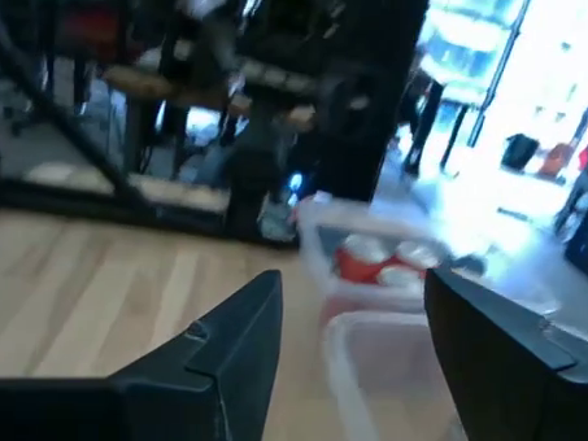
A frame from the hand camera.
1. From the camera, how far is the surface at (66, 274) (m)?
Approx. 0.525 m
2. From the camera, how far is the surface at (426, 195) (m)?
Approx. 3.761 m
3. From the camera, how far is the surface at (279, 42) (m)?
Approx. 0.369 m
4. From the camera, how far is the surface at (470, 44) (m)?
Approx. 4.142 m
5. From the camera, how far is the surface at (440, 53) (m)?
Approx. 4.203 m
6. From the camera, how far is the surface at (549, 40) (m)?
Approx. 4.009 m
